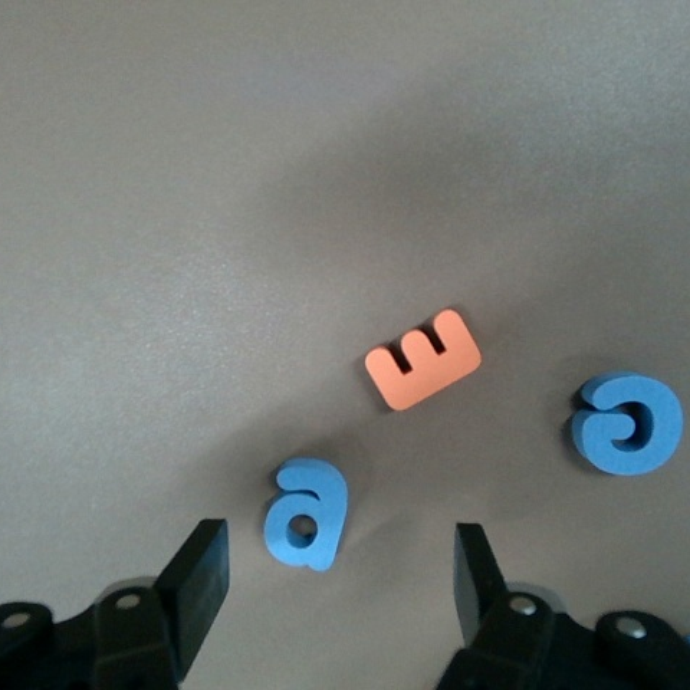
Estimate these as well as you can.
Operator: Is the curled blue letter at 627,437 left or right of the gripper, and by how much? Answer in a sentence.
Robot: The horizontal offset in the image from the tool tip to the curled blue letter at 627,437 is 9.1 centimeters right.
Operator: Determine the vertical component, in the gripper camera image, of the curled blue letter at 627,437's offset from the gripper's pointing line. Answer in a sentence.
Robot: The up/down offset of the curled blue letter at 627,437 from the tool axis, in the end effector's frame, is 3.3 centimeters up.
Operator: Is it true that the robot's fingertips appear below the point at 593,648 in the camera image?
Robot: No.
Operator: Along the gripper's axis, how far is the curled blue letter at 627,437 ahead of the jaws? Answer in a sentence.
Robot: The forward offset of the curled blue letter at 627,437 from the gripper's fingertips along the gripper's pointing direction is 1.7 centimeters.
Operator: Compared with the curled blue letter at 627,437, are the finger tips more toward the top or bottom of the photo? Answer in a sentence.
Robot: The finger tips are closer to the bottom edge than the curled blue letter at 627,437.
